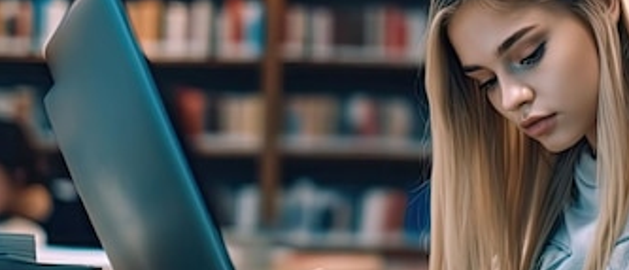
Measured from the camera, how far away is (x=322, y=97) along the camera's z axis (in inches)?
191

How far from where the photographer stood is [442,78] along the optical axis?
1442 millimetres

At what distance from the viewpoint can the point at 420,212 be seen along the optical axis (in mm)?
4754

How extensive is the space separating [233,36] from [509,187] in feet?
11.0

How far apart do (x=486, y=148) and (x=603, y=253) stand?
0.21 m

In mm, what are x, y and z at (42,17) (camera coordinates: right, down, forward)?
(-872, -376, 4809)

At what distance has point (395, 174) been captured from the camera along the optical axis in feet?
16.2

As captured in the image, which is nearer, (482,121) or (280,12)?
(482,121)

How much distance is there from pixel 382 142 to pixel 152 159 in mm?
4006

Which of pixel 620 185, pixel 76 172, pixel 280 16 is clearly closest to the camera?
pixel 76 172

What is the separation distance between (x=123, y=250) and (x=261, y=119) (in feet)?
12.2

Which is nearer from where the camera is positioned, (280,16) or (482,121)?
(482,121)

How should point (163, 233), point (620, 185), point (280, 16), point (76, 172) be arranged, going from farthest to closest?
point (280, 16), point (620, 185), point (76, 172), point (163, 233)

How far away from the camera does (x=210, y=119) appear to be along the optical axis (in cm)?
479

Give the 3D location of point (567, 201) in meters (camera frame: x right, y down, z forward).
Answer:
(0.25, 0.06, 1.44)

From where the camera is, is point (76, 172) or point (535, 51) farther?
point (535, 51)

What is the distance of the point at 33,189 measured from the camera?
3989 mm

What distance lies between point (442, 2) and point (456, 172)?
17 centimetres

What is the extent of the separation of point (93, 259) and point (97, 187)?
929 mm

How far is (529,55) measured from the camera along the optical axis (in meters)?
1.30

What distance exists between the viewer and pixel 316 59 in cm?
476

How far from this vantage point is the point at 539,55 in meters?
1.30

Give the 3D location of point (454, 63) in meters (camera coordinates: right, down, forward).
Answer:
(0.14, -0.07, 1.45)
